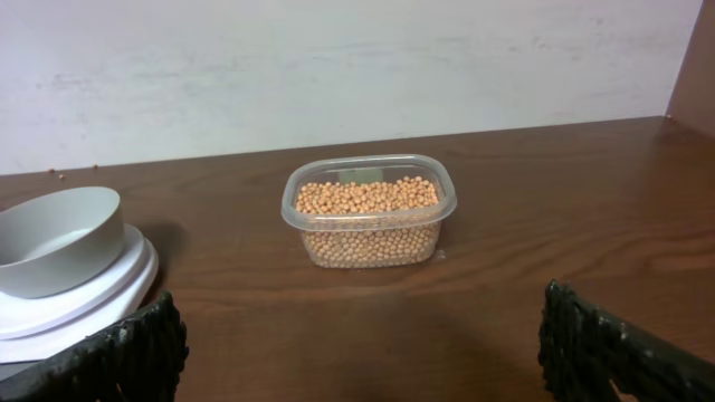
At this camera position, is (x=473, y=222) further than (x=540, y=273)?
Yes

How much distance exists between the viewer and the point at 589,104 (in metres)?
0.611

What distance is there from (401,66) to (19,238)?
0.509 metres

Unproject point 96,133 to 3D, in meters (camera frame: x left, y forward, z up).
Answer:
(0.418, 0.583, 0.106)

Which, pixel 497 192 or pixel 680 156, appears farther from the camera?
pixel 680 156

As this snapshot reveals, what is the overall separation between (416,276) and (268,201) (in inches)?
9.02

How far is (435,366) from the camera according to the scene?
0.852 ft

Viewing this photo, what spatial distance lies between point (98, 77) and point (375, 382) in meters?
0.581

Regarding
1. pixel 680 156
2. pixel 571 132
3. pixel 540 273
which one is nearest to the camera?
pixel 540 273

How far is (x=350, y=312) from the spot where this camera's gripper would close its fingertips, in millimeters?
223

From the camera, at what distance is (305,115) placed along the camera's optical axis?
592 millimetres

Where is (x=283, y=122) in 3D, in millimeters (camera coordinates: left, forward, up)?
(116, 595, 126)

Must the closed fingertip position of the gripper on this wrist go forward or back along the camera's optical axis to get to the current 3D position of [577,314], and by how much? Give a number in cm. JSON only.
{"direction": "back", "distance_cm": 1.7}

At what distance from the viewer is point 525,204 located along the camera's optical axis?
1.393 feet

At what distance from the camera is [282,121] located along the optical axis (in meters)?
0.595

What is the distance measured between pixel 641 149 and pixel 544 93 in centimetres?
16.3

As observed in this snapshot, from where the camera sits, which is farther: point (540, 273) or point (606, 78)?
point (606, 78)

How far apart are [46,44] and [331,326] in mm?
573

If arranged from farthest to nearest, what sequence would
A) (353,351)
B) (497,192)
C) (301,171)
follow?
(497,192), (301,171), (353,351)

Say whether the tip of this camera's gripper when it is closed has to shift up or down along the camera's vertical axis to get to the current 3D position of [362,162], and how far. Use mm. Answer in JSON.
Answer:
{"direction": "up", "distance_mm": 74}

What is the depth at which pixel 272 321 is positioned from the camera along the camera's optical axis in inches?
12.14

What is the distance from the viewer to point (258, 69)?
1.807ft

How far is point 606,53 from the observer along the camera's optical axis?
568mm

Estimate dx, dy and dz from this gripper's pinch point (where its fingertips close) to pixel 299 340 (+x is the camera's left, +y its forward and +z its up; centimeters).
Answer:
(4.3, 19.4, -7.8)

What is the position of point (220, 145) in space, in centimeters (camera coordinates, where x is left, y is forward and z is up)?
(22.4, 60.9, 8.9)

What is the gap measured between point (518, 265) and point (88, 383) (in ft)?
1.124

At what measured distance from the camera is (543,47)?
55.8 centimetres
